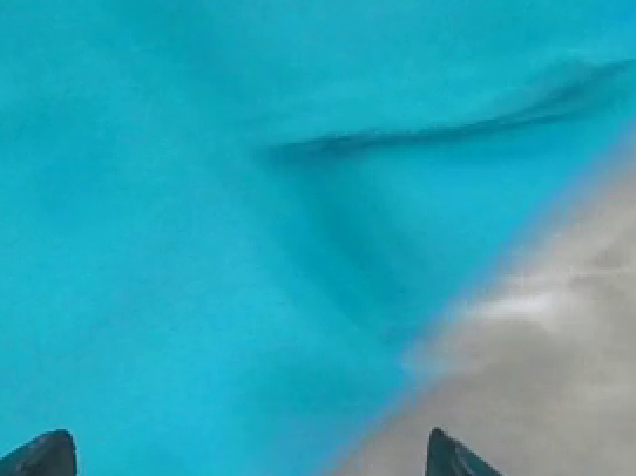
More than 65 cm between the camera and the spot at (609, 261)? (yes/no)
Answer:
No.
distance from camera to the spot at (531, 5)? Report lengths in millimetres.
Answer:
256 mm.
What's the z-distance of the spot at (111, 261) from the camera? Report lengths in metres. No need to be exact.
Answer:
0.23 m.
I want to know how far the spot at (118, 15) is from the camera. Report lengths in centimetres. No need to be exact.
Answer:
24 cm.
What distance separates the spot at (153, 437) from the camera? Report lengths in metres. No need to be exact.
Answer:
0.23 m.
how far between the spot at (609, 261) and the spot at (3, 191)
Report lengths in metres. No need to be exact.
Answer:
0.16 m.
